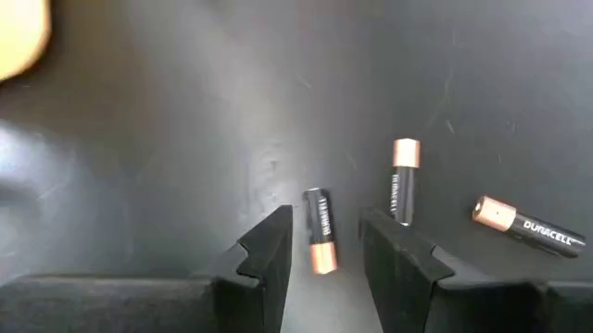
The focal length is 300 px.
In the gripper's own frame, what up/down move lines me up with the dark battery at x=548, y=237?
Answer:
Down: 28 mm
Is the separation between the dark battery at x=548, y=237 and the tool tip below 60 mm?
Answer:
No
